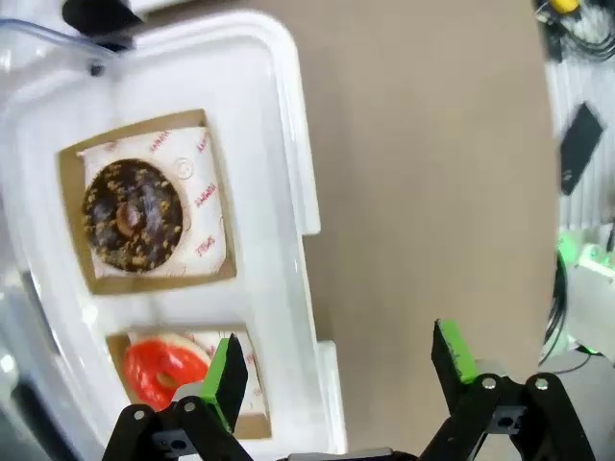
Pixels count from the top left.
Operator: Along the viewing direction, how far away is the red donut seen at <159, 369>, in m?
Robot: approx. 0.281 metres
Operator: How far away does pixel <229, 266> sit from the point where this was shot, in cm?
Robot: approx. 28.1 centimetres
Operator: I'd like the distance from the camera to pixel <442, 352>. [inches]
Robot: approx. 4.7 inches
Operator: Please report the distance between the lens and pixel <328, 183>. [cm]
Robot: approx. 28.5 centimetres
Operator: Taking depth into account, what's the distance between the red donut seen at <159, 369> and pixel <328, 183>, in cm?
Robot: approx. 22.3 centimetres
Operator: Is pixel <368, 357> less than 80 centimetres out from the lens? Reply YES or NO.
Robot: YES
